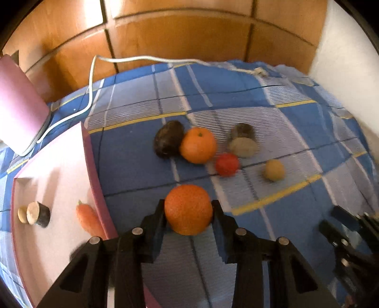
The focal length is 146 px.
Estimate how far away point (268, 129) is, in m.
0.197
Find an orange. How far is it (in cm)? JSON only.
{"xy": [188, 209], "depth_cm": 9.1}
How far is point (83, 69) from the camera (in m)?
0.249
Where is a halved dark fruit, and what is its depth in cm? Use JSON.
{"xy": [242, 140], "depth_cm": 14.6}
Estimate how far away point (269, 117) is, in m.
0.211
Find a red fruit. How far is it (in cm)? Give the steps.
Pixel: (227, 164)
Endpoints: (227, 152), (227, 177)
Apparent size = 177 - 152 = 25 px
True size ≈ 2.5 cm
Distance from the camera = focal length · true size / apparent size = 146 · 2.5 / 25 = 14.6 cm
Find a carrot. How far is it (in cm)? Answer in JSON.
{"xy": [88, 218], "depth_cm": 10.4}
